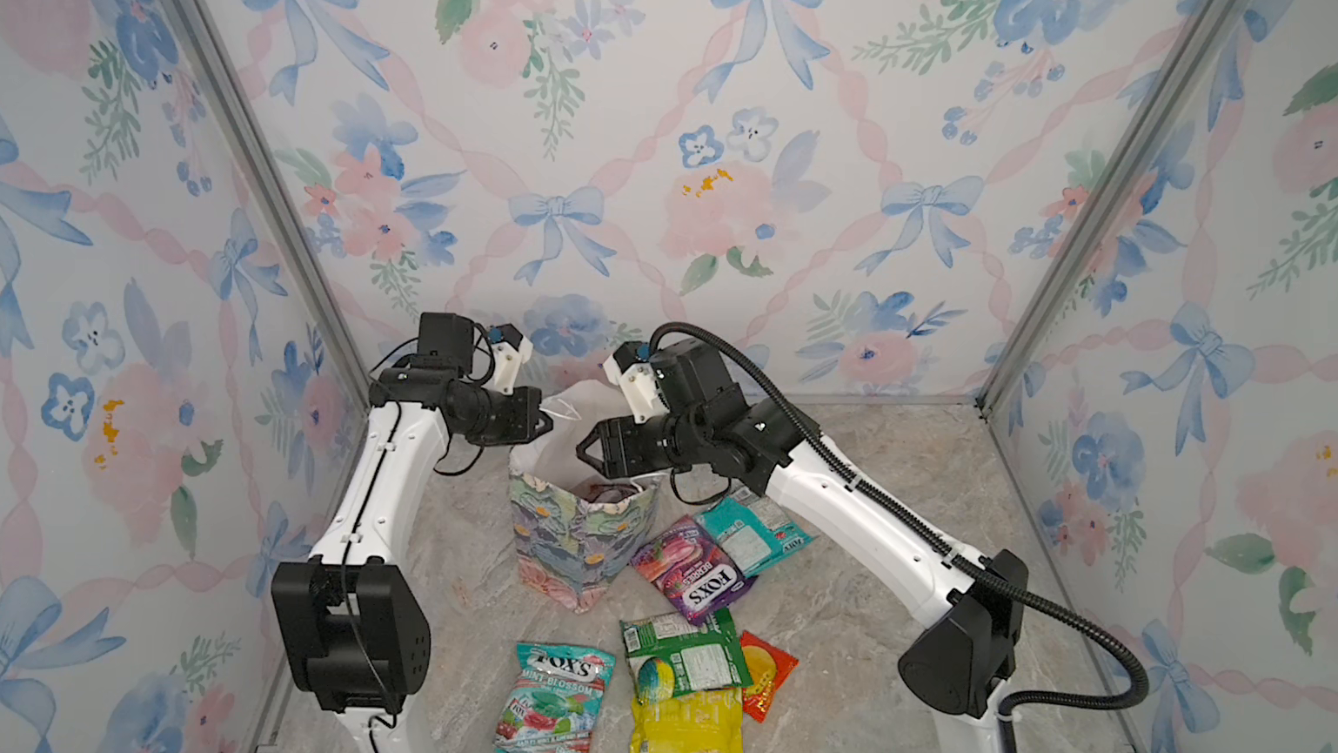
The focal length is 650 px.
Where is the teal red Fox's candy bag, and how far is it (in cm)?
(545, 722), 82.8 cm
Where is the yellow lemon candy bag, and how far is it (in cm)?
(692, 741), 82.3 cm
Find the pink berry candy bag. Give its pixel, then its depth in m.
(682, 564), 0.979 m
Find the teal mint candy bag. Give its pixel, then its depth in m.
(753, 536), 1.008 m
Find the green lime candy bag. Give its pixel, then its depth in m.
(672, 655), 0.881 m
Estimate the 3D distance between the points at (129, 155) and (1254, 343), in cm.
125.0
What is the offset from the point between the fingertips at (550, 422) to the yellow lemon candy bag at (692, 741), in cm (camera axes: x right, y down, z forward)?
18.9, 40.7, -5.7
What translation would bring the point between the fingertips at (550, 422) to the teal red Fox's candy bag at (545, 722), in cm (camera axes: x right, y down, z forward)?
0.2, 38.6, -5.2
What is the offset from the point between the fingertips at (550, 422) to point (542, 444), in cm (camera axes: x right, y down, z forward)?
-0.8, 3.0, -1.4
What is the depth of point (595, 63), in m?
0.836
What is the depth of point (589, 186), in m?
0.957
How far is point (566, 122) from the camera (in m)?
0.892
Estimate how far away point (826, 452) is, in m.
0.559
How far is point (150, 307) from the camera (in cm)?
71.2
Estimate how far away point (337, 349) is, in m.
1.130
